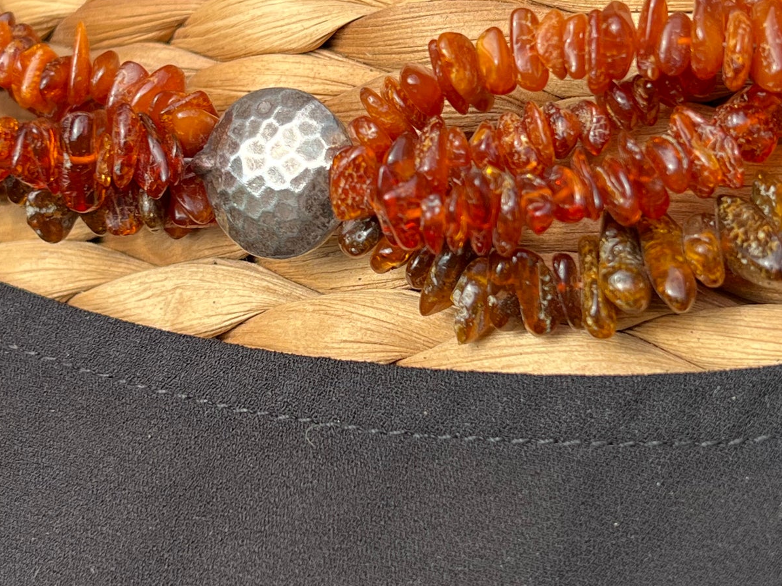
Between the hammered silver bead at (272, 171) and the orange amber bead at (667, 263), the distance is 5.2 cm.
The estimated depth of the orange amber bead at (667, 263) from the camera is 22.7 cm.
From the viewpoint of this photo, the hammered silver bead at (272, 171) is 24.1 cm away.
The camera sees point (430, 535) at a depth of 23.0 cm.
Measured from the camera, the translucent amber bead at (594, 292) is 23.0 cm away.
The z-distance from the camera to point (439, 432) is 23.4 cm.
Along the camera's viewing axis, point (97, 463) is 24.4 cm out.
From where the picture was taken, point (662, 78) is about 23.7 cm away.
